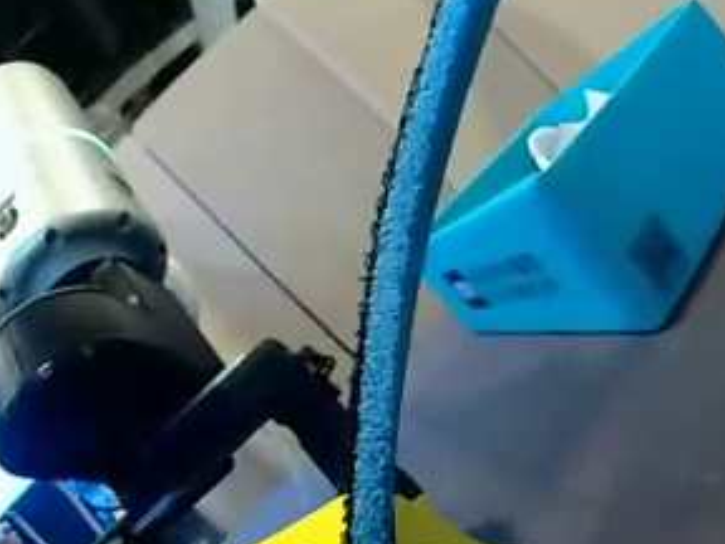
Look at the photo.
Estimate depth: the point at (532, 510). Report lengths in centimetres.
29.3 centimetres
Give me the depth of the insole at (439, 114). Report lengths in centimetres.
7.1 centimetres
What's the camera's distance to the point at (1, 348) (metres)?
0.126 metres
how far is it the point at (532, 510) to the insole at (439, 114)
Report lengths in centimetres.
29.4 centimetres
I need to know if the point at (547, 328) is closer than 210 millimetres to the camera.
no
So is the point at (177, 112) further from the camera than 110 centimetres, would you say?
yes
